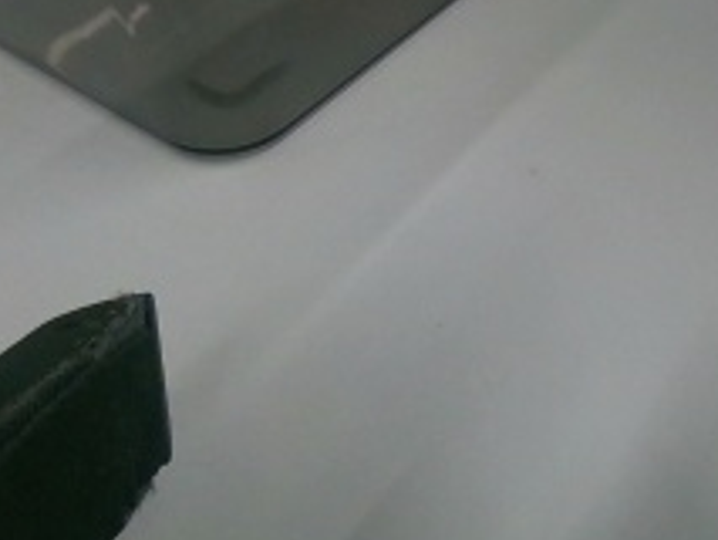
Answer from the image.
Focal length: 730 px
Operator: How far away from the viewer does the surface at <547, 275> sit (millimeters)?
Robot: Its depth is about 163mm.
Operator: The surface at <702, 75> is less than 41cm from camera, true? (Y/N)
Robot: Y.
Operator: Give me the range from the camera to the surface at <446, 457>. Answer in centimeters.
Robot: I'd say 13.9cm.
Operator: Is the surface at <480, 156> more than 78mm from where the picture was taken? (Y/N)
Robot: Y.
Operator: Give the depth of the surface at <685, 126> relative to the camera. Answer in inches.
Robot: That's 7.4in.
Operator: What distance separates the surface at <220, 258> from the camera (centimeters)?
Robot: Maybe 17.4cm.
